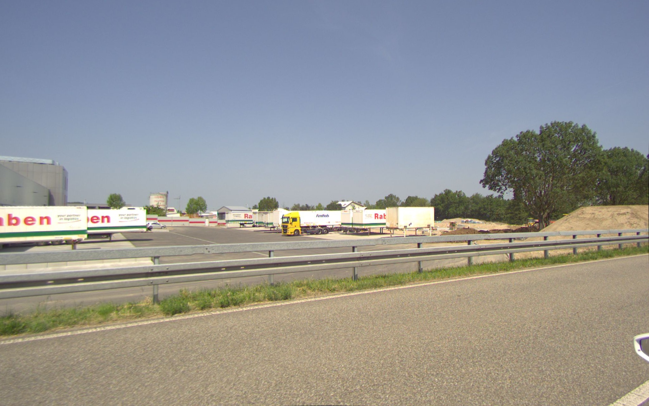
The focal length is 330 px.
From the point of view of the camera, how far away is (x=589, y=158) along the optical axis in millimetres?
33201

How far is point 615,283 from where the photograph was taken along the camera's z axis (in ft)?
23.1

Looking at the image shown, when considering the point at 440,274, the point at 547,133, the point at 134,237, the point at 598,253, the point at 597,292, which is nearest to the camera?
the point at 597,292

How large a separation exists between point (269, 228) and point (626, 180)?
193ft

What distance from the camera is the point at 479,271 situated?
8084 mm

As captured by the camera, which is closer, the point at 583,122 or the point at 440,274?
the point at 440,274

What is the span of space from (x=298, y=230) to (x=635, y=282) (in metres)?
48.9

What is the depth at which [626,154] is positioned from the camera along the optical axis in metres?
48.2

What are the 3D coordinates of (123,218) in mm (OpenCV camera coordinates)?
(-26447, 1625, 43207)

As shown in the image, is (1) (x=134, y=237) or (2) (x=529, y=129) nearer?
(2) (x=529, y=129)

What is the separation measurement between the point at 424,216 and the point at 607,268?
40299mm

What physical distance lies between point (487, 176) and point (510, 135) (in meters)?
5.58

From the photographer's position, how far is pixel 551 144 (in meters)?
32.9

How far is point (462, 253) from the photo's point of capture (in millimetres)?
8946

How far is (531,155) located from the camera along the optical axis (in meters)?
34.4

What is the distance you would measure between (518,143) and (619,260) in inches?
1180

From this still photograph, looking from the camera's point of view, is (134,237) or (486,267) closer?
(486,267)

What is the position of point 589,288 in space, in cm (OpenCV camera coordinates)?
(516, 156, 655)

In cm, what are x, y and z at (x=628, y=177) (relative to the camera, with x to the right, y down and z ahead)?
(4959, -444, 5479)

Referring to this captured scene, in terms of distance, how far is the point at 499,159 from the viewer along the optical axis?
38270 millimetres

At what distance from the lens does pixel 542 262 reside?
9.52 metres

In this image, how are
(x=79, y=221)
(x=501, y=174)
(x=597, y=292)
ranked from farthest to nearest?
1. (x=501, y=174)
2. (x=79, y=221)
3. (x=597, y=292)

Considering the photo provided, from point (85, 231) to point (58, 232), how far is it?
172 cm
